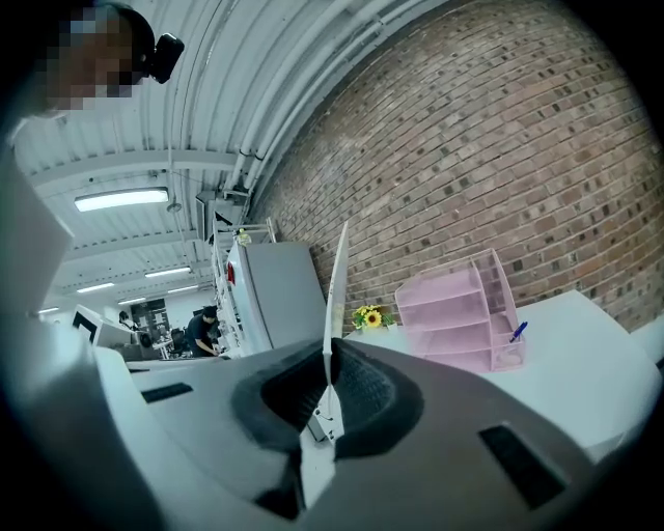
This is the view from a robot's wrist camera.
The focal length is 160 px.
Determine whether pixel (415, 138) is positioned farther from the camera than pixel (364, 307). Reply YES or NO. Answer: NO
Is it the case that pixel (355, 189) is closer to the camera than pixel (399, 329)? Reply YES or NO. Answer: NO
What is the true 3D distance from pixel (189, 307) to pixel (243, 185)? Answer: about 213.6 inches
Is pixel (189, 307) nearer the camera than pixel (243, 185), or is it the reverse? Answer: pixel (243, 185)
Tell me how far it is between pixel (419, 130) and pixel (399, 329). Answer: about 40.9 inches
Measure how far pixel (415, 138) and pixel (355, 189) are from each other. Answer: about 17.4 inches
At what distance from the camera does pixel (419, 130) appear? Answer: about 22.6 inches
